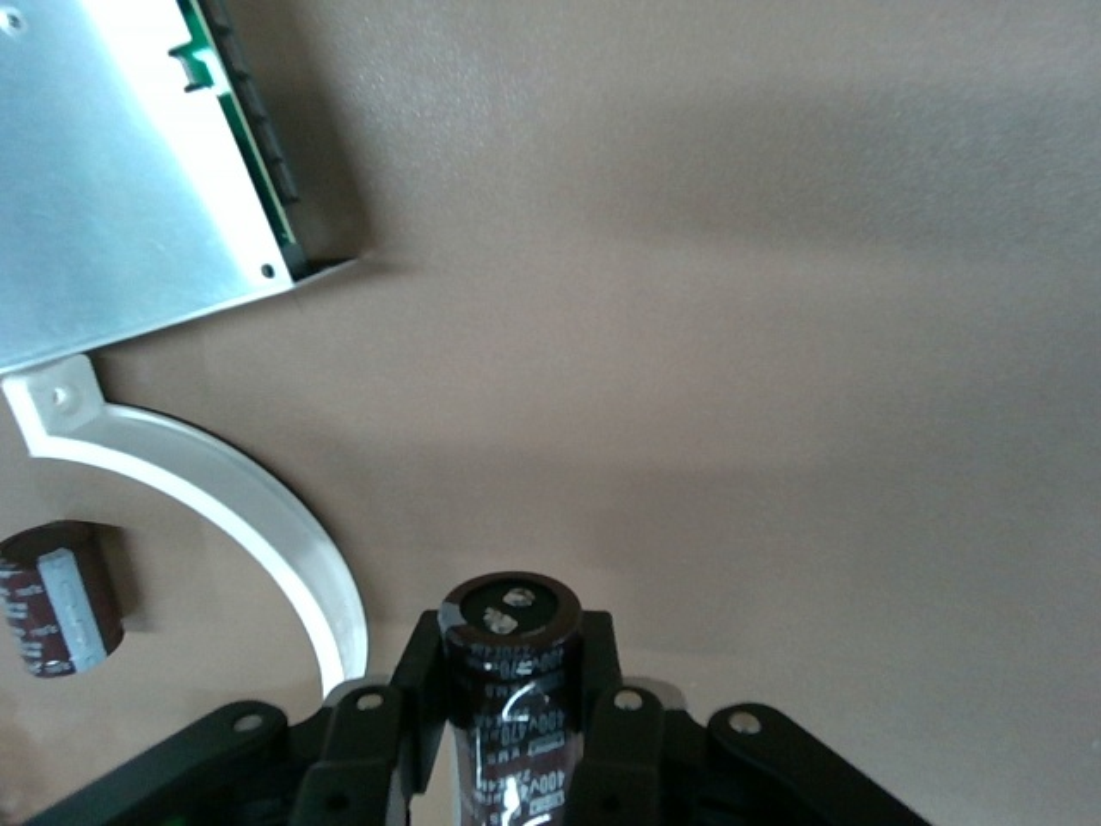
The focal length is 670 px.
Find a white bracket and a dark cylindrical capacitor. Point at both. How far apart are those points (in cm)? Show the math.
White bracket: at (66, 420), depth ≈ 19.9 cm
Dark cylindrical capacitor: at (55, 585), depth ≈ 21.7 cm
Gap across the image ≈ 5.7 cm
Depth gap = 21.7 - 19.9 = 1.8 cm
Total distance = √(gap across the image² + depth gap²) = √(5.7² + 1.8²) = 6.0 cm
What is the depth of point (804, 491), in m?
0.20
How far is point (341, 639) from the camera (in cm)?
21.8
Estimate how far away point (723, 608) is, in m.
0.22
